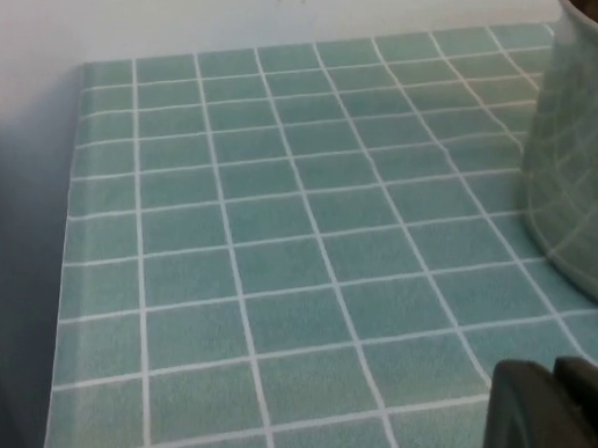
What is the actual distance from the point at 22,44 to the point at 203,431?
1.192ft

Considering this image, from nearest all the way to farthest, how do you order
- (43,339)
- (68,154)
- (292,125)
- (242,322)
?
(242,322), (292,125), (68,154), (43,339)

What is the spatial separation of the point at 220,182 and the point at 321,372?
15.6 cm

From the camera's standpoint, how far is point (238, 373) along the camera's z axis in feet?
1.014

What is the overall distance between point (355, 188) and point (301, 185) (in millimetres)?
32

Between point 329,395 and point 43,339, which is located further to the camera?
point 43,339

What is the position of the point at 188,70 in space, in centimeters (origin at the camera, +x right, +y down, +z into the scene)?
(-8.5, -11.9, 53.7)

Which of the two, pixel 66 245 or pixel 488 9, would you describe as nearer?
pixel 66 245

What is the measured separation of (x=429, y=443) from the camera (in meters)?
0.283

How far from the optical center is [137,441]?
281 mm

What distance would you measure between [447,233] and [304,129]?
13.5 centimetres

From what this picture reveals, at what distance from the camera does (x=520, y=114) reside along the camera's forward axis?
0.487m

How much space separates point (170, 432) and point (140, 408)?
19mm

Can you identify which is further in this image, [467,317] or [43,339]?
[43,339]

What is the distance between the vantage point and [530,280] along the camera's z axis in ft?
1.175

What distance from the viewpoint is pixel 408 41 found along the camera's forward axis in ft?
1.888

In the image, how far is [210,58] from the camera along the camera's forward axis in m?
0.553

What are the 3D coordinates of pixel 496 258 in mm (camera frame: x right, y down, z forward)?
(103, 18, 371)

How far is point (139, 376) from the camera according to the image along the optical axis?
1.006 ft

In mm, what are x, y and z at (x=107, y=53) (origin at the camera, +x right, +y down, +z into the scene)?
(-149, -132, 541)

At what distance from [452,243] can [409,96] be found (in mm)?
163

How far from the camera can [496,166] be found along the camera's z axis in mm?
438

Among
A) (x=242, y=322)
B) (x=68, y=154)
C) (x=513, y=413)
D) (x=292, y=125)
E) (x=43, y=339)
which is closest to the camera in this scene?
(x=513, y=413)
